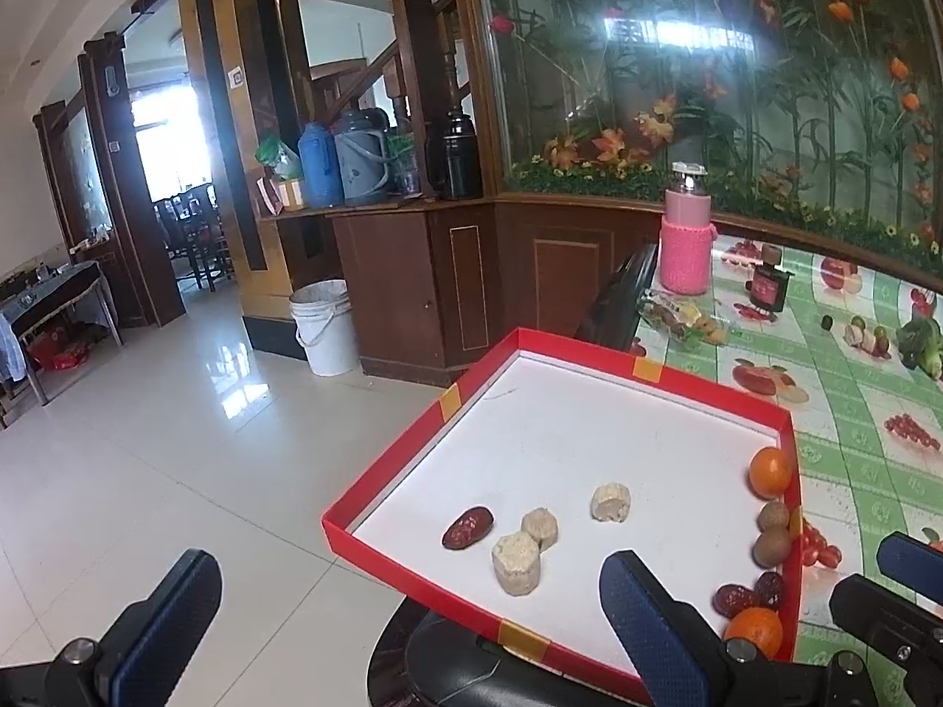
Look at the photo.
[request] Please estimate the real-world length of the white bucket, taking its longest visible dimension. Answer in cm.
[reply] 44.4 cm
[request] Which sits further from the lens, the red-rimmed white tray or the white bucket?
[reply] the white bucket
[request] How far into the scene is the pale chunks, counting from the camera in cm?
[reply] 21.0 cm
